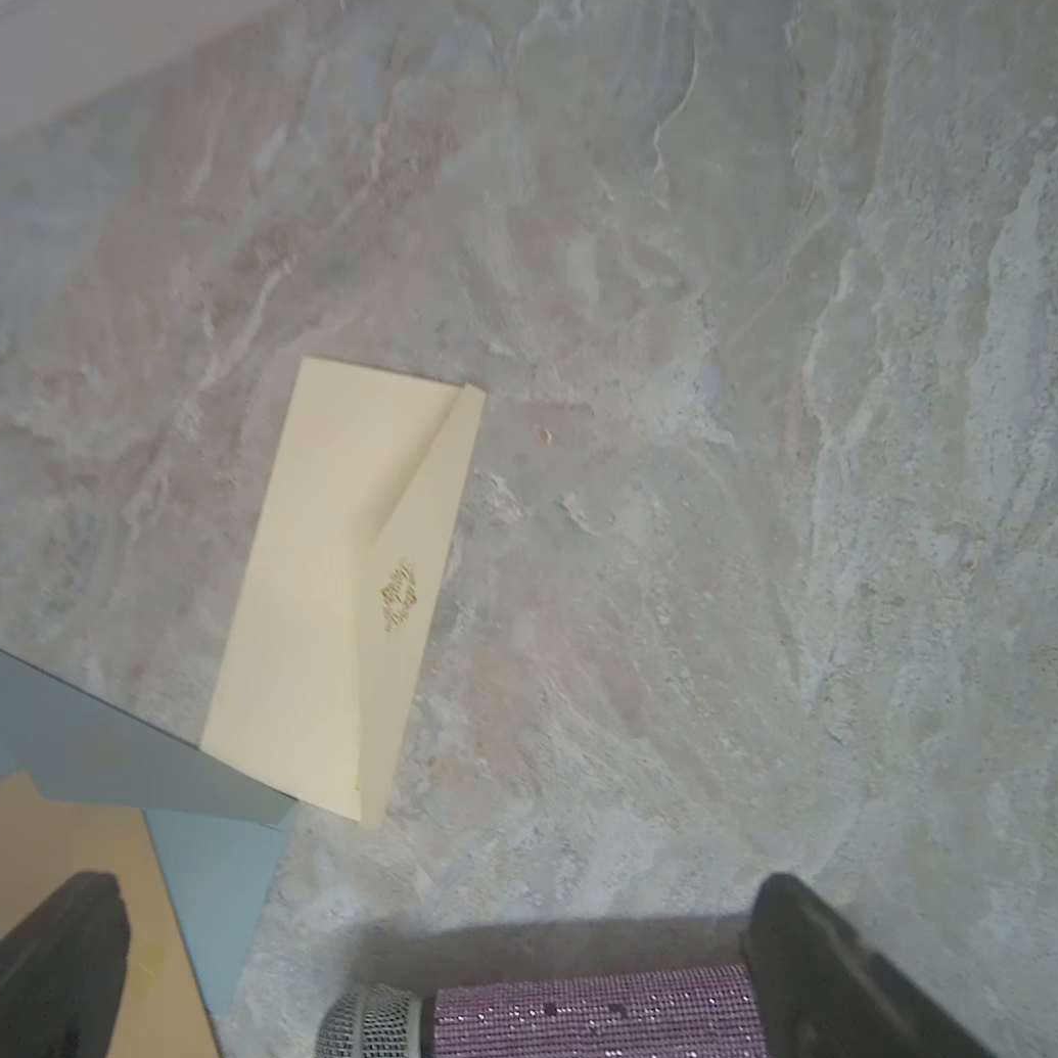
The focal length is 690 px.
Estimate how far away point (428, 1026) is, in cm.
31.3
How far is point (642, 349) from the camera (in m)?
0.36
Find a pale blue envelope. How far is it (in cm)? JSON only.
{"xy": [93, 755], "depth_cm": 40.2}
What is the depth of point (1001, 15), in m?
0.35
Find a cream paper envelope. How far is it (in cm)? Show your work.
Pixel: (372, 461)
Edge pixels: (249, 563), (433, 609)
Size in pixels = √((433 - 249)² + (609 - 563)²) = 190 px
Real size ≈ 11.0 cm
Depth = focal length · real size / size in pixels = 690 · 11.0 / 190 = 39.9 cm
